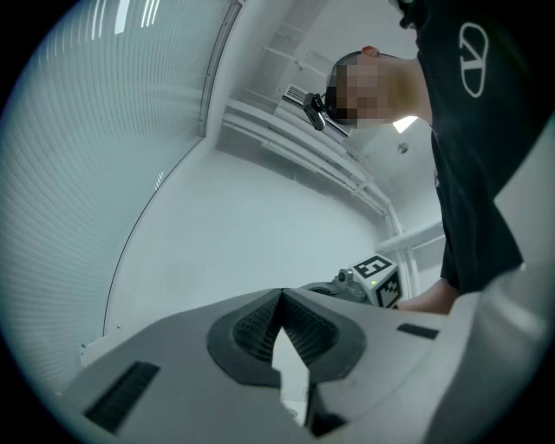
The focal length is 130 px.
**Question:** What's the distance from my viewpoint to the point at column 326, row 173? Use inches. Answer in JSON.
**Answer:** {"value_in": 65.7}

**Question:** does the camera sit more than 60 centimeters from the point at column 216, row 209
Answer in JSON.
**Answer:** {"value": true}

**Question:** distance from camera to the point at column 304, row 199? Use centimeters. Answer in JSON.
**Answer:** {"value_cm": 164.3}

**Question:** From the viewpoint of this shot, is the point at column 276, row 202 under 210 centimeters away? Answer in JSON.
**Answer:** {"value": true}

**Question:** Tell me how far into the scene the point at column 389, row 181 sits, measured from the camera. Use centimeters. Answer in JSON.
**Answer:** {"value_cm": 211.4}

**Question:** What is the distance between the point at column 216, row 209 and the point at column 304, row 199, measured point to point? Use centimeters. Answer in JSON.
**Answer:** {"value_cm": 106.5}

